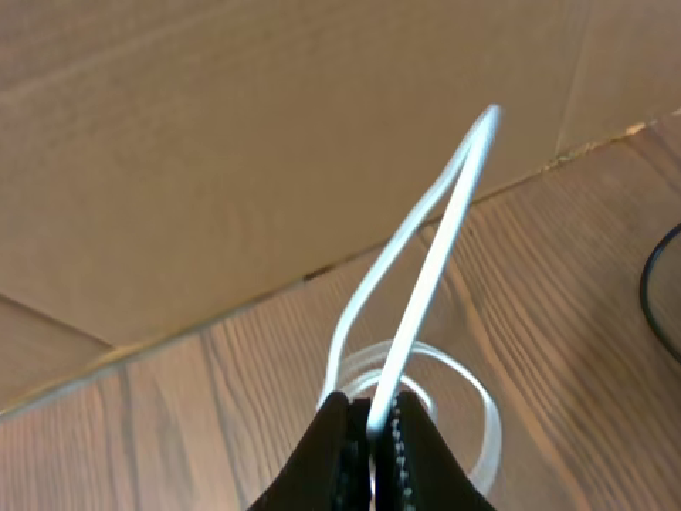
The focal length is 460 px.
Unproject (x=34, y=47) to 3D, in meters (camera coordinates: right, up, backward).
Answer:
(-0.116, 0.079, -0.183)

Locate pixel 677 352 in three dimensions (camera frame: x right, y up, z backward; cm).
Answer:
(22.5, -6.5, -28.9)

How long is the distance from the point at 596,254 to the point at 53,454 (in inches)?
17.06

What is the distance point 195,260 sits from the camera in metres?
0.322

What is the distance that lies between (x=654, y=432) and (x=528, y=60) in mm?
243

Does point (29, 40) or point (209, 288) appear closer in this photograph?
point (29, 40)

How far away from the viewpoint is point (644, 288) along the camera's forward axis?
0.314 metres

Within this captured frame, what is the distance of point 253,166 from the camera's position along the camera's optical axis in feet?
0.886

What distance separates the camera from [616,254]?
33.1cm

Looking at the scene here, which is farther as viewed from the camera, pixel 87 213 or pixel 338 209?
pixel 338 209

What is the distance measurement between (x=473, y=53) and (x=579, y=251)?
0.583 feet

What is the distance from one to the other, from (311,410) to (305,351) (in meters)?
0.044

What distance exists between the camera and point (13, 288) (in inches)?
11.29

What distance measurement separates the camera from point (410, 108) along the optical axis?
0.890ft

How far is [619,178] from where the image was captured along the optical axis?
0.361 meters

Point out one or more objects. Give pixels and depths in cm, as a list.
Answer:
- cardboard box (200,142): 24.4 cm

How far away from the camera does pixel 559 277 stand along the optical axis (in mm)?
333
